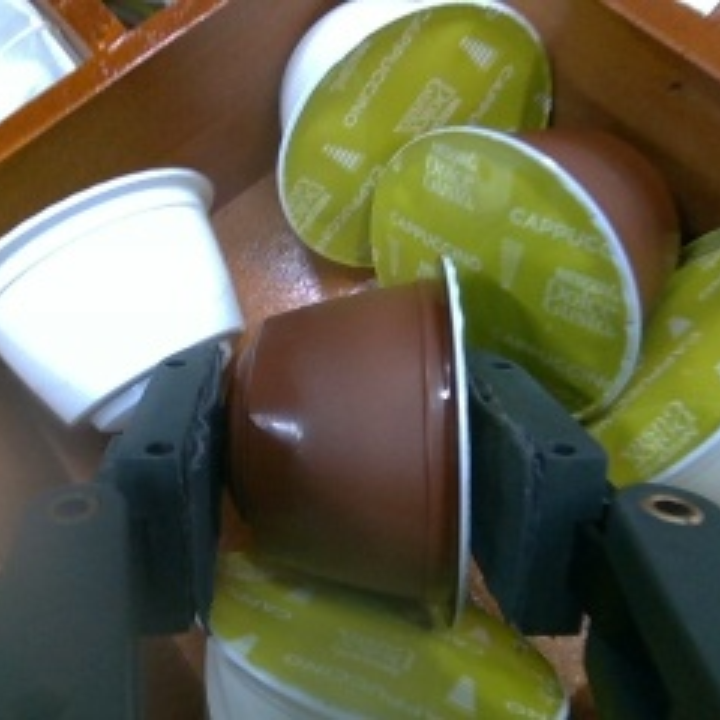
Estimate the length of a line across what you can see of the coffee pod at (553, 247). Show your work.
Actual span: about 4.7 cm
Opposite edges: (404, 150), (650, 311)
Apparent span = sqrt((650 - 404)^2 + (311 - 150)^2) = 294 px
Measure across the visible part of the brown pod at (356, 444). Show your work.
Actual span: about 2.7 cm
Opposite edges: (233, 447), (461, 443)
Apparent span = sqrt((461 - 233)^2 + (447 - 443)^2) = 228 px
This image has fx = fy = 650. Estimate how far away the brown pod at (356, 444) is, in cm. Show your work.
Depth = focal length * actual span / apparent span = 650 * 2.7 / 228 = 7.7 cm
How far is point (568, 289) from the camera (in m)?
0.093
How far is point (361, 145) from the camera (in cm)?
11.6
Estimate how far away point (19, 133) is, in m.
0.108
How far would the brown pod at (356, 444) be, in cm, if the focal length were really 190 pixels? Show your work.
Depth = focal length * actual span / apparent span = 190 * 2.7 / 228 = 2.2 cm
